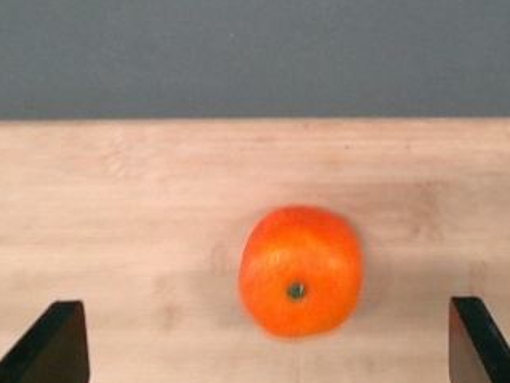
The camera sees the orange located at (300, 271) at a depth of 31 cm.
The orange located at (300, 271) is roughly 7 cm across.
